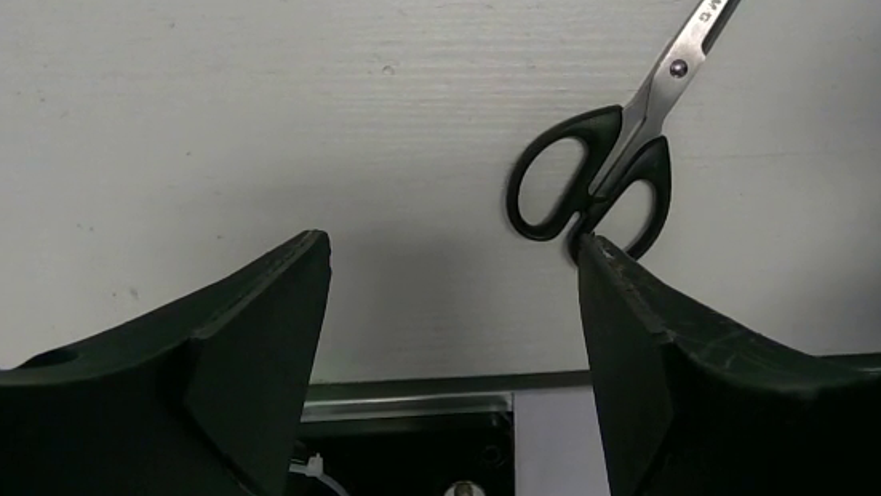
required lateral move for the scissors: Right.
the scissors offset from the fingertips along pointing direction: 3 inches.
